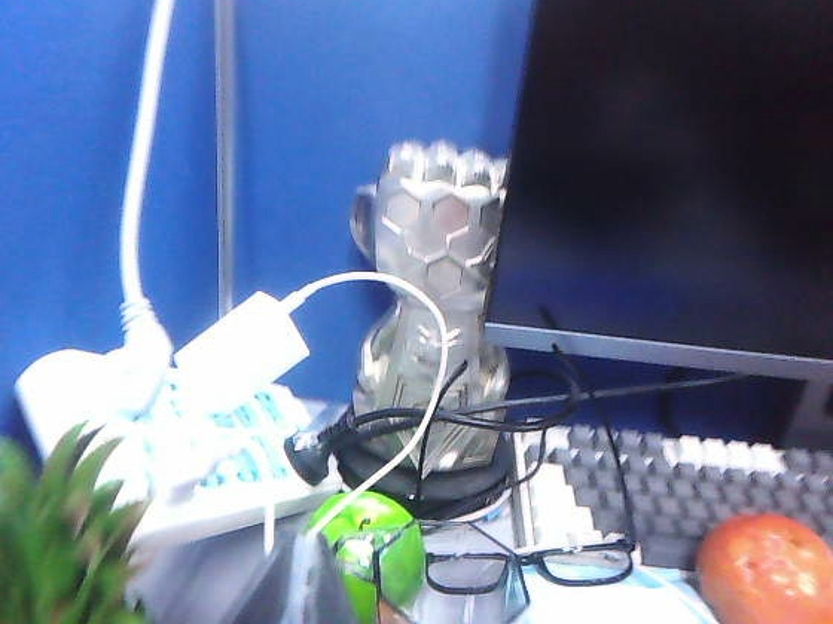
For the jaws to point directly at the green apple at (360, 541), the camera frame direction is down.
The approach-axis offset between the TCP and the green apple at (360, 541) is two hundred ten millimetres.
To be in line with the green apple at (360, 541), the fingertips should slide two millimetres to the right.
